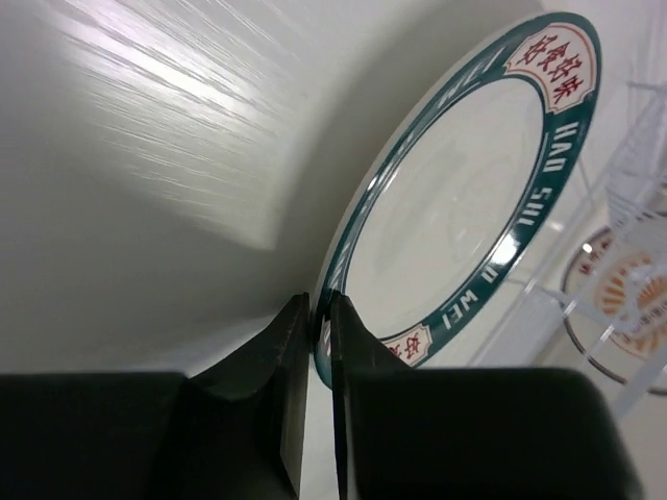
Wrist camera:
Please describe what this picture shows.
A dark gripper holds the edge of a white plate with a green patterned rim above a pale surface, beside a white rack and another decorated round item.
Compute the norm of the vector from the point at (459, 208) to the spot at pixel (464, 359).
22.9 centimeters.
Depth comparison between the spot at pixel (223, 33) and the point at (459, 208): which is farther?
The point at (459, 208).
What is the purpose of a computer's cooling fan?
It moves air through the computer to carry heat away from its components.
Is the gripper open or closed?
Closed on the plate's rim.
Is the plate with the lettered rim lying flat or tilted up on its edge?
The plate is tilted up on its edge.
